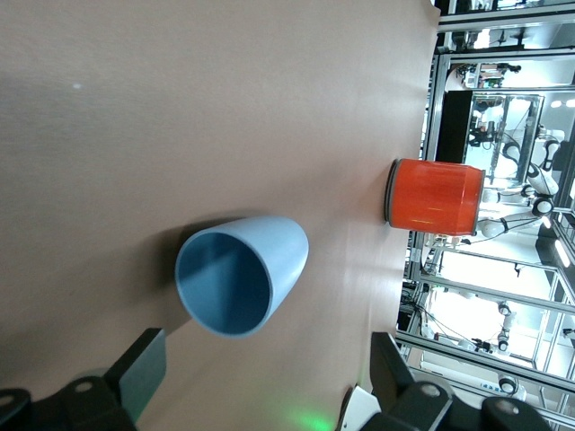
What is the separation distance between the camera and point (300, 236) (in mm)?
289

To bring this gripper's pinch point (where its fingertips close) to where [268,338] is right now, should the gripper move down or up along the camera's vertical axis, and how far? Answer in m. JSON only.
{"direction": "down", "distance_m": 0.071}

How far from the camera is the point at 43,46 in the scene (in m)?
0.151

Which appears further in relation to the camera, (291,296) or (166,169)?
(291,296)

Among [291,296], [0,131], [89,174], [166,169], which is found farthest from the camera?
[291,296]

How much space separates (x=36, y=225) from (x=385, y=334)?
6.46 inches

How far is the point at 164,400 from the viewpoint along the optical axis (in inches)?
9.86

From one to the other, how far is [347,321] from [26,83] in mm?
641

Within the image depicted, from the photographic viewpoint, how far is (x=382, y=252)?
89.5cm

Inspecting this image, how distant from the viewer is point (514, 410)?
0.095m

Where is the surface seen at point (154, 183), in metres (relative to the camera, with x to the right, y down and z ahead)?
(-0.084, -0.022, 0.215)

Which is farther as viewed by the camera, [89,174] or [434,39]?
[434,39]

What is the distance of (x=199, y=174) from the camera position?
24.9 centimetres

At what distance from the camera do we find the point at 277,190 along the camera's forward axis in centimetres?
35.4

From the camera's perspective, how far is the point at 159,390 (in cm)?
24.4

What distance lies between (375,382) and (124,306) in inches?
5.94

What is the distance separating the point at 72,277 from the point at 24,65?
99 mm

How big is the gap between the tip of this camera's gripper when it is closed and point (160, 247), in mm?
106

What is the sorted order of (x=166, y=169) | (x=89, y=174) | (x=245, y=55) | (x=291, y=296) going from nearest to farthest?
1. (x=89, y=174)
2. (x=166, y=169)
3. (x=245, y=55)
4. (x=291, y=296)

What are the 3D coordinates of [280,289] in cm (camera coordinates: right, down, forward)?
(-0.6, 4.7, 23.5)

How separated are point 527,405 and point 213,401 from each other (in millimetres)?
272

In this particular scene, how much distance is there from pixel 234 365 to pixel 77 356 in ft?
0.559

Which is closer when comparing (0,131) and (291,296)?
(0,131)

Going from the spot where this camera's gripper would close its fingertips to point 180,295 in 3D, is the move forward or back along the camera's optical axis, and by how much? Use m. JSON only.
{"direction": "forward", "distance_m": 0.070}

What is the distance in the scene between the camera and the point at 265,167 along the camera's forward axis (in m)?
0.328

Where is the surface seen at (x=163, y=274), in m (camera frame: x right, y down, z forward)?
(-0.085, 0.037, 0.232)

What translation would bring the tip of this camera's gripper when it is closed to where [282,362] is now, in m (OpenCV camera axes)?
(0.001, 0.116, 0.267)
